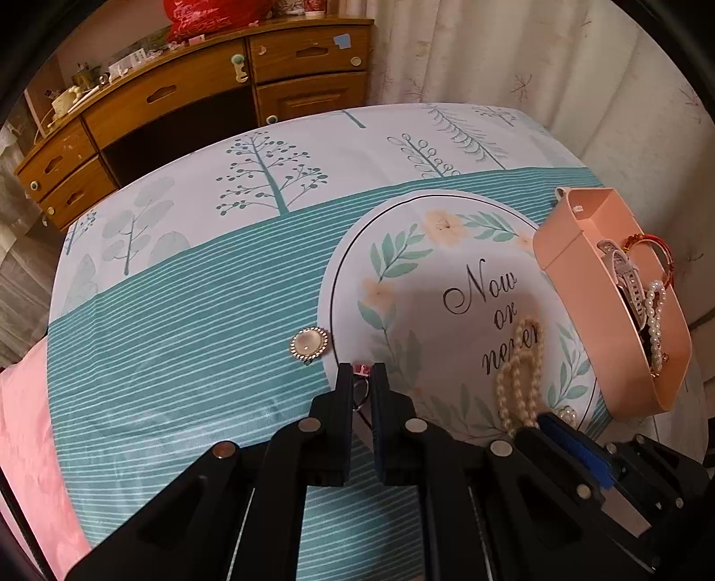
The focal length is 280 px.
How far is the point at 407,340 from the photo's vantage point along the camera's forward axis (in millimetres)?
140

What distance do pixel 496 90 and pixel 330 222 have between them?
50.7cm

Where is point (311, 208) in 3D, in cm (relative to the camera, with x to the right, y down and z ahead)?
(-3.0, -6.4, 17.7)

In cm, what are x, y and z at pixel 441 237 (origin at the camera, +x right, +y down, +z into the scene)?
(5.6, -4.3, 17.1)

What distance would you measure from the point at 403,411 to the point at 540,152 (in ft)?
1.160

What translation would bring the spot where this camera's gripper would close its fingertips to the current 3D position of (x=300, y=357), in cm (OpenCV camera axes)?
(-2.7, -0.8, 0.1)

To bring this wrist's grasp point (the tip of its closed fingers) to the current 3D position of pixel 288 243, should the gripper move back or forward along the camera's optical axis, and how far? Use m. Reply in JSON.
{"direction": "forward", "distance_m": 0.032}

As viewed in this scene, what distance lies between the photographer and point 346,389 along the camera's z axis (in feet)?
0.324

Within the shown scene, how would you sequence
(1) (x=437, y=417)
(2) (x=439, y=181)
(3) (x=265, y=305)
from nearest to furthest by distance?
(1) (x=437, y=417) < (3) (x=265, y=305) < (2) (x=439, y=181)

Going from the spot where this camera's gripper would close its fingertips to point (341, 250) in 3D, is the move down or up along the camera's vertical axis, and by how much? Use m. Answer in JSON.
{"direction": "up", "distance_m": 0.066}

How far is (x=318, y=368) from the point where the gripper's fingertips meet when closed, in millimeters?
19

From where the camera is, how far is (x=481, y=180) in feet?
0.670

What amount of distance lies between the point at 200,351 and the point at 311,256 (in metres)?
0.084

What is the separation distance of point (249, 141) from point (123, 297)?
0.575 feet

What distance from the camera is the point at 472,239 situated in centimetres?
17.2

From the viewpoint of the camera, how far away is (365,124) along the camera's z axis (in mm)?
230

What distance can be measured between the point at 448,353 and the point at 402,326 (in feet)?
0.094

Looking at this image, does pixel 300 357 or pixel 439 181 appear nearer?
pixel 300 357

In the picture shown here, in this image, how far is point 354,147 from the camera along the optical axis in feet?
0.690

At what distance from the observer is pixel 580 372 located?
0.441ft

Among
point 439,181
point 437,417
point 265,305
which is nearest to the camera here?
point 437,417

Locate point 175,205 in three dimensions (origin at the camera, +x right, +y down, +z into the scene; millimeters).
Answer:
(-145, -78, 176)

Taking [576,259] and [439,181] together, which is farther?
[439,181]

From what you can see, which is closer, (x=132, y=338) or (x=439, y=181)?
(x=132, y=338)

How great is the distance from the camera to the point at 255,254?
158 mm

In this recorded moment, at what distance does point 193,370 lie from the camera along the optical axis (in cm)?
12.6
